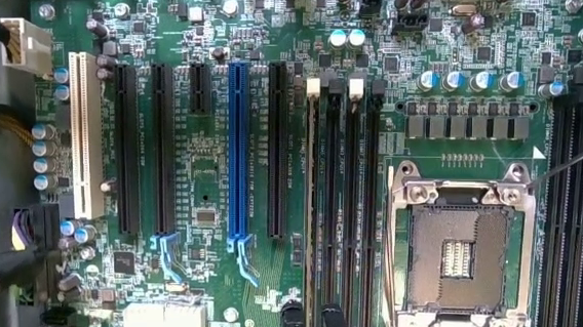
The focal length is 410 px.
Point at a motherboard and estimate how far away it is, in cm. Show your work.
Location: (338, 135)
Edges: (41, 194), (580, 185)
Span in the image = √((580 - 41)² + (194 - 185)²) = 539 px
True span ≈ 28.6 cm
Depth = focal length · true span / span in the image = 410 · 28.6 / 539 = 21.8 cm
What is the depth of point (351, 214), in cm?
21.1
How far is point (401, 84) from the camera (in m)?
0.206
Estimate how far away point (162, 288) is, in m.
0.228
